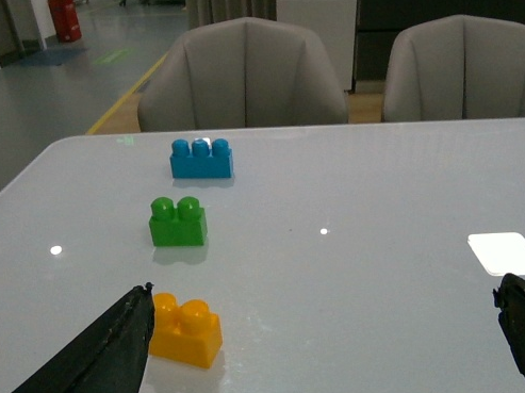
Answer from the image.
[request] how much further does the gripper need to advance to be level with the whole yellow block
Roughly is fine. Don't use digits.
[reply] eighteen centimetres
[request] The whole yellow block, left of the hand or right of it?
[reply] left
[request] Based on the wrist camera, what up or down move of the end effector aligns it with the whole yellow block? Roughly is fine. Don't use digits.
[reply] down by twenty-two centimetres
